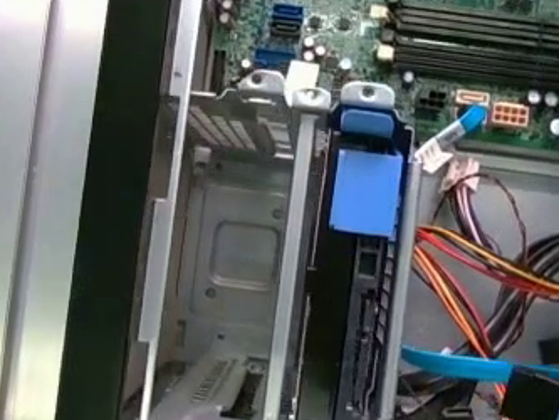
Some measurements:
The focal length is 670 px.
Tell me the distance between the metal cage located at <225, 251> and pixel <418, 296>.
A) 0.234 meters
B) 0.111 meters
B

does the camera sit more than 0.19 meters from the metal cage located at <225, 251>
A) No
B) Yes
B

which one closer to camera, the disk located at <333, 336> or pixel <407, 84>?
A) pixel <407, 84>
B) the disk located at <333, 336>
B

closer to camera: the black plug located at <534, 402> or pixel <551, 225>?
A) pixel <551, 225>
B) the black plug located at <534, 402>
B

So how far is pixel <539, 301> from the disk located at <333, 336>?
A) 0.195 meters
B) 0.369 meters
A

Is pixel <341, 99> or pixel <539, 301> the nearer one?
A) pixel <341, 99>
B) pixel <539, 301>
A

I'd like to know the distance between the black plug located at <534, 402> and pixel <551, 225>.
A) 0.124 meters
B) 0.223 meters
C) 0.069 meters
B

